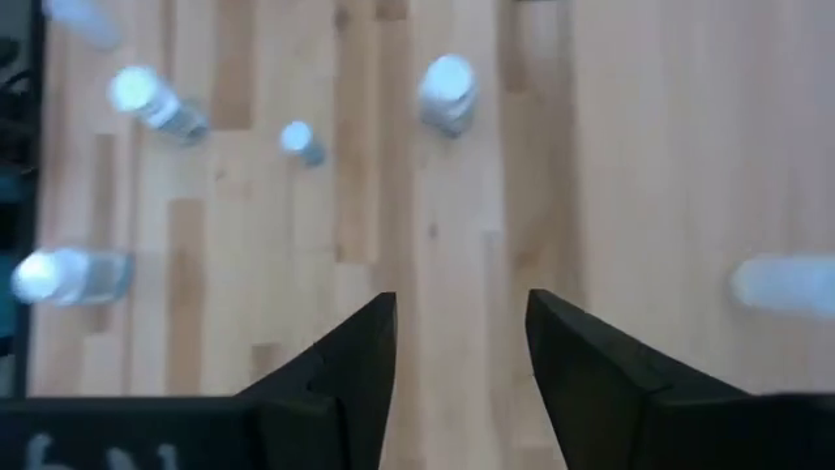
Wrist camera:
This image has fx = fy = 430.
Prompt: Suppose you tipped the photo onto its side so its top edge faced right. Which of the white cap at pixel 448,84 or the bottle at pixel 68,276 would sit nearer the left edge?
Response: the bottle

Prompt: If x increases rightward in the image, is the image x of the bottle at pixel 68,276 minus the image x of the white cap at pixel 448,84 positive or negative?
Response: negative

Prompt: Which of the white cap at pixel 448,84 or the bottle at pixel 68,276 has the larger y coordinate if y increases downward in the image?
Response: the bottle

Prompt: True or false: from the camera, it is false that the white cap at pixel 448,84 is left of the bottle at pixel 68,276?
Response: true

